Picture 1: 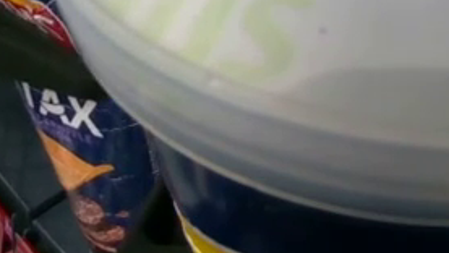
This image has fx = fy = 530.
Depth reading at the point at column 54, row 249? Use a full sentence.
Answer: The point at column 54, row 249 appears at a camera distance of 30.6 centimetres.
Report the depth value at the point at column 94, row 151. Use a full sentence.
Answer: From where the picture was taken, the point at column 94, row 151 is about 19.1 centimetres away.
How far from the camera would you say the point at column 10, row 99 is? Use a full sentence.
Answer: The z-distance from the camera to the point at column 10, row 99 is 39.0 centimetres.
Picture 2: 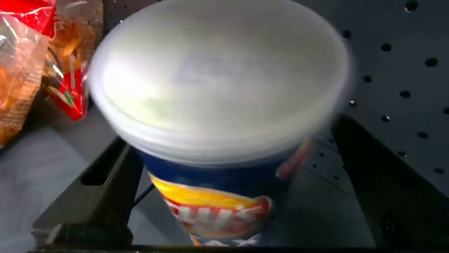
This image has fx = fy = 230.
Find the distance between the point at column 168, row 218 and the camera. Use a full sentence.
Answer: The camera sees the point at column 168, row 218 at a depth of 23.7 centimetres.
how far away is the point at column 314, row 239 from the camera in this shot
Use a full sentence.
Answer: Along the camera's viewing axis, the point at column 314, row 239 is 22.5 centimetres out.
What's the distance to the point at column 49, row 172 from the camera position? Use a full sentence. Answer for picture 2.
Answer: Relative to the camera, the point at column 49, row 172 sits at a depth of 27.4 centimetres.
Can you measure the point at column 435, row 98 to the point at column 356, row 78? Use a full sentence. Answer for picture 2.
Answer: The Euclidean distance from the point at column 435, row 98 to the point at column 356, row 78 measures 4.7 centimetres.
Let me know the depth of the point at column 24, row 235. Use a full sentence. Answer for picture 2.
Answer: The distance between the camera and the point at column 24, row 235 comes out to 23.0 centimetres.
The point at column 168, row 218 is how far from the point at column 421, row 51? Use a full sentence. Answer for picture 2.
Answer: The straight-line distance between the point at column 421, row 51 and the point at column 168, row 218 is 24.4 centimetres.
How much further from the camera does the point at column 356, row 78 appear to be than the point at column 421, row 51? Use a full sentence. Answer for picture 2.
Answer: How much farther the point at column 356, row 78 is than the point at column 421, row 51 from the camera: 3.4 centimetres.
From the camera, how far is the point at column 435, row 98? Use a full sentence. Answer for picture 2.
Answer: The distance between the camera and the point at column 435, row 98 comes out to 15.0 centimetres.
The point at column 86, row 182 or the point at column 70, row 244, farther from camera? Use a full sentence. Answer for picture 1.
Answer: Of the point at column 86, row 182 and the point at column 70, row 244, the camera is farther from the point at column 70, row 244.
